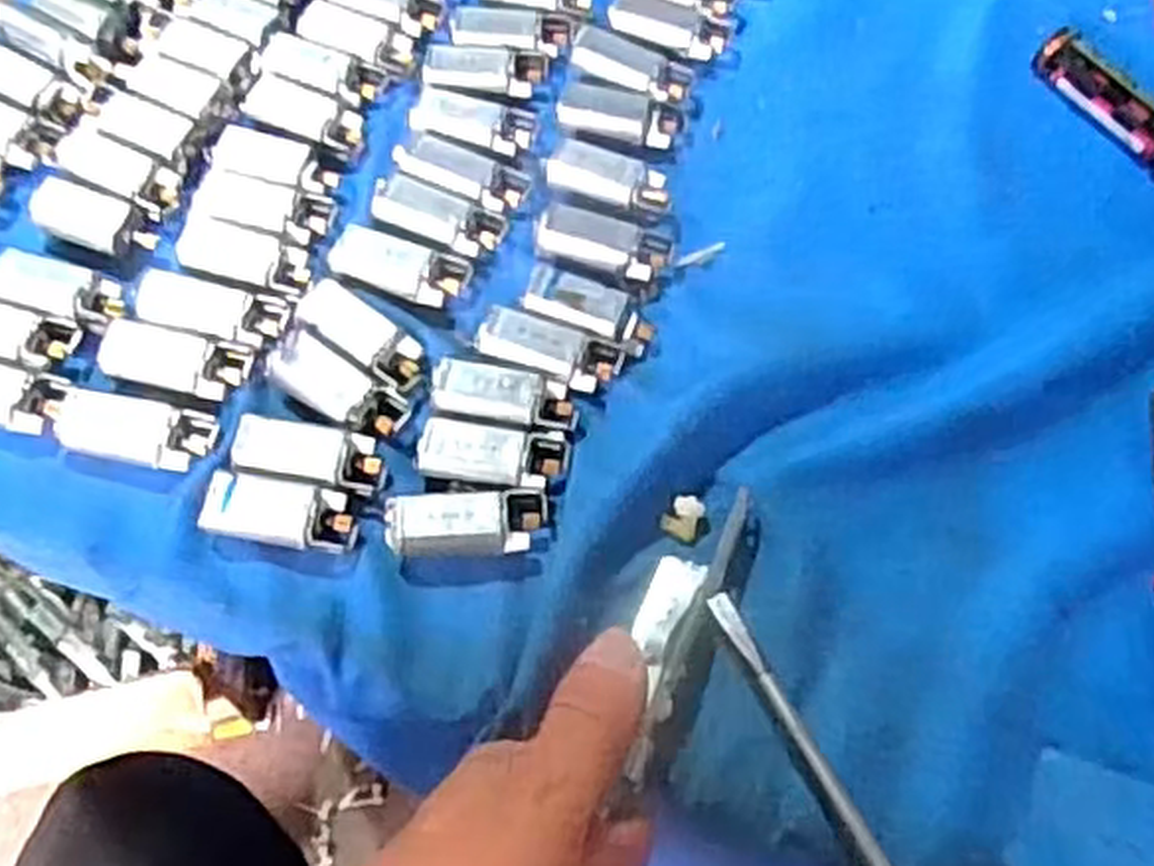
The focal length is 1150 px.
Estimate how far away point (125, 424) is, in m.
0.362
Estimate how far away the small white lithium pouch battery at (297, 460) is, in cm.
36.1
